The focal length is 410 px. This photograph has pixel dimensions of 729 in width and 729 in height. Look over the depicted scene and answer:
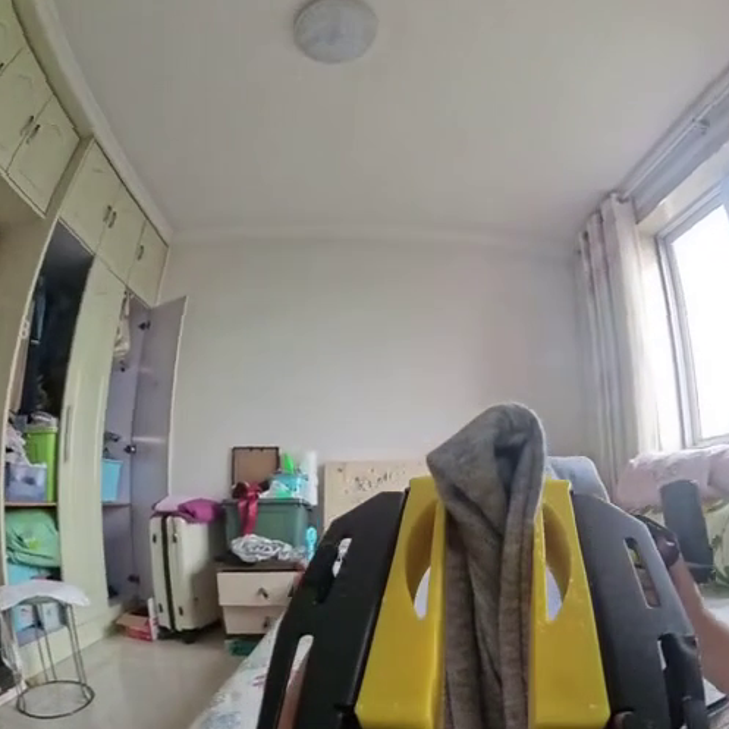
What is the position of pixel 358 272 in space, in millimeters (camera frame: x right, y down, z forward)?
(-86, -959, 4385)

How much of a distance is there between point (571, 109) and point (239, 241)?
350.2 cm

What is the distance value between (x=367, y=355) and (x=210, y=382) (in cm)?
157.2

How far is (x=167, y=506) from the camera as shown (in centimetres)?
313.4

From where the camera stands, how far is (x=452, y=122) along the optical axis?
125.25 inches

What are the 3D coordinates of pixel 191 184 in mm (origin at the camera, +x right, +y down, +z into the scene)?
(-1821, -1863, 4040)

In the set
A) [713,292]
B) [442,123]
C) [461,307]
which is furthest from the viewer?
[461,307]

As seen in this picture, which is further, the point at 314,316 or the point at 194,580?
the point at 314,316

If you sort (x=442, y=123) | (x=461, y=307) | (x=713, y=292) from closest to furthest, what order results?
1. (x=713, y=292)
2. (x=442, y=123)
3. (x=461, y=307)

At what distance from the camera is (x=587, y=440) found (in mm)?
3583

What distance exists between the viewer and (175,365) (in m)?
4.19

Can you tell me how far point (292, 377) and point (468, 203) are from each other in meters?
2.42

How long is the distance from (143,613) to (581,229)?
18.553ft

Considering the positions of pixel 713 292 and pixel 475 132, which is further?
pixel 475 132

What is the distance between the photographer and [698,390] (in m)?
2.53

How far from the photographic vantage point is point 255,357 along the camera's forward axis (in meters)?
4.14

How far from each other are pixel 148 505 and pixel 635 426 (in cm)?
449.8

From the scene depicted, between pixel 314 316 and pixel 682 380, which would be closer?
pixel 682 380

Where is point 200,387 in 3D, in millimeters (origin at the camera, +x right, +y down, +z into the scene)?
(-1643, 167, 4088)

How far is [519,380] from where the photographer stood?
3862 millimetres

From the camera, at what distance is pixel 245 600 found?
2.57 m

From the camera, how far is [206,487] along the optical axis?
12.238 feet

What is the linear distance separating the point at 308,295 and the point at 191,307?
1.29 m
